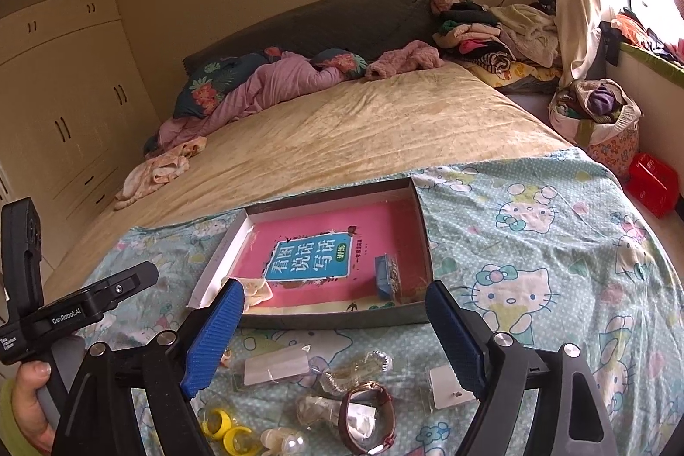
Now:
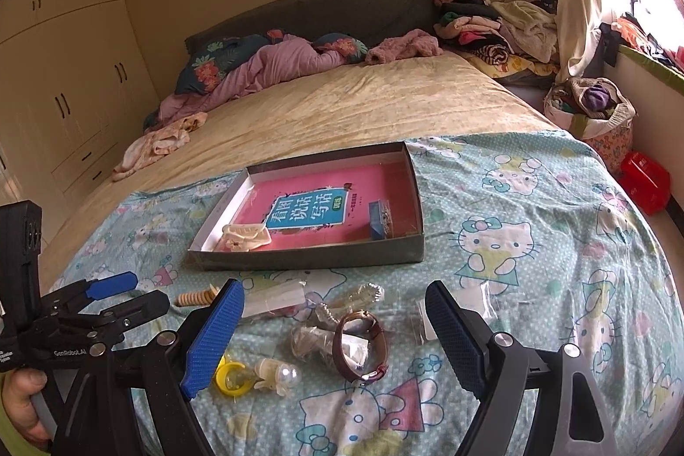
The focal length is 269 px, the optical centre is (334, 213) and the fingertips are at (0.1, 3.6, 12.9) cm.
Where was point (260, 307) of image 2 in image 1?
[263, 376]
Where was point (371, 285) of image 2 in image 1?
[379, 354]
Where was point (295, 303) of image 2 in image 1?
[299, 373]
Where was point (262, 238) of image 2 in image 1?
[263, 292]
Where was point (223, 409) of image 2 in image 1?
out of view
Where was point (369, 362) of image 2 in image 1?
[376, 430]
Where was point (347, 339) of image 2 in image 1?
[354, 410]
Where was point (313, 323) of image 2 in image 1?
[318, 393]
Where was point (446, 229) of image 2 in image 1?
[458, 283]
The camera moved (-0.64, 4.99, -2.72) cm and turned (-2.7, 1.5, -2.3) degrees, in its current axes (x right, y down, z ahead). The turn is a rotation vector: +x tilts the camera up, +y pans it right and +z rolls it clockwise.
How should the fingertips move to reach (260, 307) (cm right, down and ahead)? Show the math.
Match in image 1: (263, 376)
Lens distortion: too large to triangulate
Depth by eye ≈ 25.3 cm
Right of the camera ≈ -7.5 cm
Down from the camera ≈ 9.5 cm
Offset = (right, down, depth) − fingertips = (-7.5, 9.5, 25.3) − (0.1, 3.6, 12.9) = (-7.6, 5.9, 12.4) cm
Between the fingers? no
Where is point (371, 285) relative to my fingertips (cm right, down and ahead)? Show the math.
Match in image 1: (379, 354)
Lens distortion: too large to triangulate
Depth by eye ≈ 25.3 cm
Right of the camera ≈ 3.6 cm
Down from the camera ≈ 7.0 cm
Offset = (right, down, depth) − fingertips = (3.6, 7.0, 25.3) − (0.1, 3.6, 12.9) = (3.5, 3.4, 12.4) cm
Between the fingers? no
